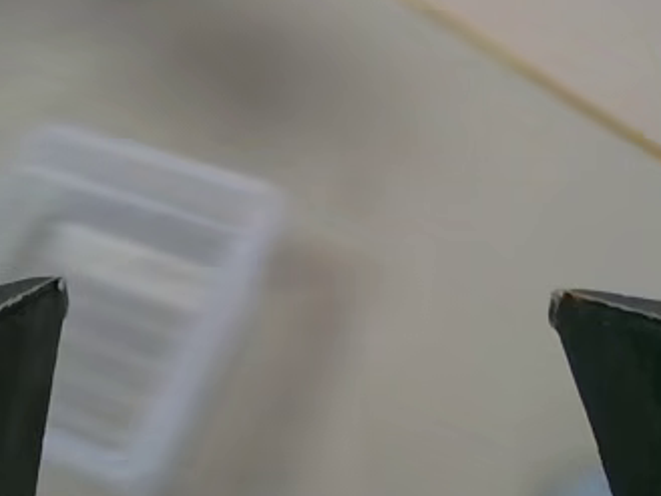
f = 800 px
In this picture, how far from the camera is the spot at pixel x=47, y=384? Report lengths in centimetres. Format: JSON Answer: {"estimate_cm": 9.4}
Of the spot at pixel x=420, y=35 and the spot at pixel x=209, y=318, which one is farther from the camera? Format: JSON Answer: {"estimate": "spot at pixel x=420, y=35"}
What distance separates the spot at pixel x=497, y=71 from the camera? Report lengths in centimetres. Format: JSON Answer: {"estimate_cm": 34.5}
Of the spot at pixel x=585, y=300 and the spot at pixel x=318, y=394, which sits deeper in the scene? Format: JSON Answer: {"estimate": "spot at pixel x=318, y=394"}
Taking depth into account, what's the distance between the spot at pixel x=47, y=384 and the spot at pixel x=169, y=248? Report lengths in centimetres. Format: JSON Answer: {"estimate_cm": 19.1}
